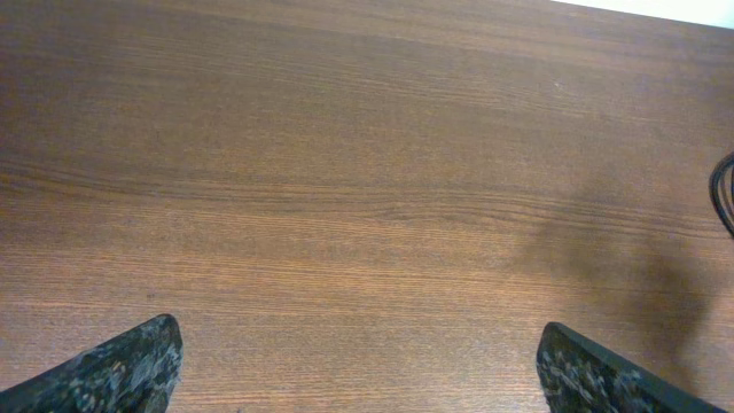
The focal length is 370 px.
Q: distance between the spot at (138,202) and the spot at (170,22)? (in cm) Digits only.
25.3

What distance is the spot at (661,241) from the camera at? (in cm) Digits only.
43.9

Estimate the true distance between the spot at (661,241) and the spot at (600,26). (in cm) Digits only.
38.5

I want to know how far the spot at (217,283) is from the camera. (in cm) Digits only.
33.5

